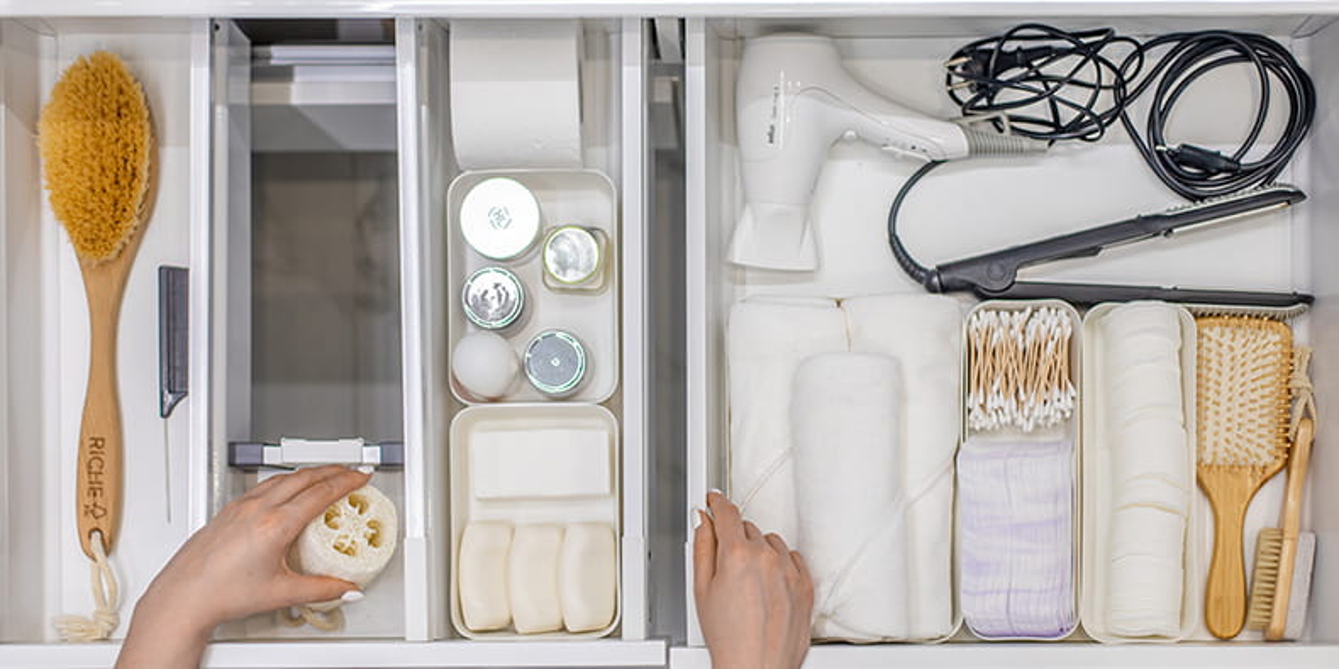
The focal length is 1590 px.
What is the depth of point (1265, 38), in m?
1.133
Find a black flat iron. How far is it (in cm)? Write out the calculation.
Pixel: (1088, 244)
Edge pixels: (902, 268), (1305, 197)
Apparent size = √((1305 − 902)² + (268 − 197)²) = 409 px
Physical size ≈ 29.0 cm
Depth = focal length × physical size ÷ apparent size = 1590 × 29.0 ÷ 409 = 112.7 cm
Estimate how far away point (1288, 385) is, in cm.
112.5
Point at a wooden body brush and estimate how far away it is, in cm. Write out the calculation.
Pixel: (104, 249)
Edge pixels: (99, 51), (99, 635)
Apparent size = 635 − 51 = 584 px
Physical size ≈ 41.4 cm
Depth = focal length × physical size ÷ apparent size = 1590 × 41.4 ÷ 584 = 112.7 cm
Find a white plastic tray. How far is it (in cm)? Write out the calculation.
Pixel: (1104, 492)
Edge pixels: (1117, 305), (1138, 641)
Apparent size = √((1138 − 1117)² + (641 − 305)²) = 337 px
Physical size ≈ 23.5 cm
Depth = focal length × physical size ÷ apparent size = 1590 × 23.5 ÷ 337 = 110.9 cm
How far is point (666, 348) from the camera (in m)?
1.265
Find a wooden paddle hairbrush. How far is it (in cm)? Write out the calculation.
Pixel: (1239, 442)
Edge pixels: (1222, 635), (1246, 317)
Apparent size = √((1246 − 1222)² + (635 − 317)²) = 319 px
Physical size ≈ 22.4 cm
Depth = focal length × physical size ÷ apparent size = 1590 × 22.4 ÷ 319 = 111.6 cm
